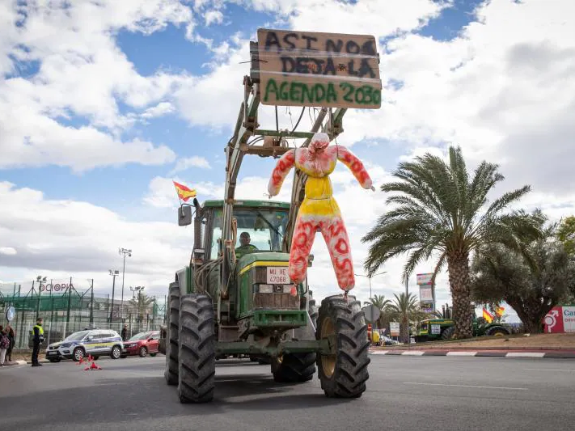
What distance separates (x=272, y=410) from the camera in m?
6.60

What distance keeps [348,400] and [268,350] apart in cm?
123

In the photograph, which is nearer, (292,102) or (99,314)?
(292,102)

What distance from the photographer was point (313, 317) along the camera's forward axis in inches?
380

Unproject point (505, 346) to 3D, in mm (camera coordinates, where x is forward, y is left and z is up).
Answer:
(21090, -7938, -4782)

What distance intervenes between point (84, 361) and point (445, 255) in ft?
54.1

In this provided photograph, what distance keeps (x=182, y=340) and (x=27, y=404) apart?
9.08 feet

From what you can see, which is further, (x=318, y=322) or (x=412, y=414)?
(x=318, y=322)

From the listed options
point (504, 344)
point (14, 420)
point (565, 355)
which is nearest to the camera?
point (14, 420)

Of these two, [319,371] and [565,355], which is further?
[565,355]

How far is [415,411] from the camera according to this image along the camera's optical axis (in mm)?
6099

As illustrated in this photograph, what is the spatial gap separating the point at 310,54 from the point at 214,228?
353cm

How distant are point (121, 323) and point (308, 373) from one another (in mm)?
30285

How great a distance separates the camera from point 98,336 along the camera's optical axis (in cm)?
2744

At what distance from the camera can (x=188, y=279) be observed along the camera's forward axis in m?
9.99

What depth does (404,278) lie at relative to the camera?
2445 cm

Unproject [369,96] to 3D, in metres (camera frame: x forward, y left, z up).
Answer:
(7.70, -1.09, 1.59)

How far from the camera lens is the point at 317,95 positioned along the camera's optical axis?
24.7 ft

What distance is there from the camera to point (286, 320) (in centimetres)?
749

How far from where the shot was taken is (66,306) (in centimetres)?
3492

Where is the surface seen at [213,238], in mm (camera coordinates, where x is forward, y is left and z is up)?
(9703, 1250, -398)

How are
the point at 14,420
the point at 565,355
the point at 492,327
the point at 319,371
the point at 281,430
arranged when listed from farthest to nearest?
the point at 492,327 > the point at 565,355 > the point at 319,371 > the point at 14,420 > the point at 281,430

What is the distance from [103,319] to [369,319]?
968 inches
